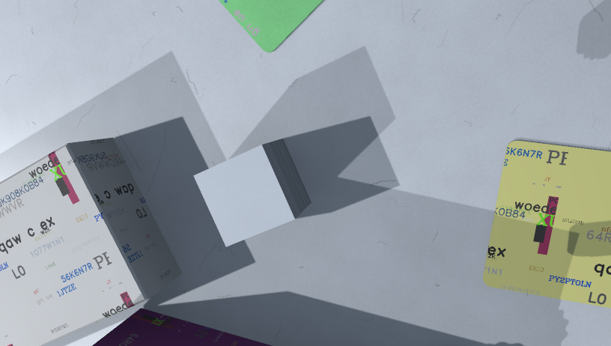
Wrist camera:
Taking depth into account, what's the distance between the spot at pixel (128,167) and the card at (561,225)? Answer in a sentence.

It's about 168 millimetres.

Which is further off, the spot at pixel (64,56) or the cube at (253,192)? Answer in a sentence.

The spot at pixel (64,56) is further.

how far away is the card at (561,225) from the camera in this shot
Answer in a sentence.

Its depth is about 162 millimetres.

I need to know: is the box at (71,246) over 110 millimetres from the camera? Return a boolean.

true

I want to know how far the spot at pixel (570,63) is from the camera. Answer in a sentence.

The depth is 155 millimetres.

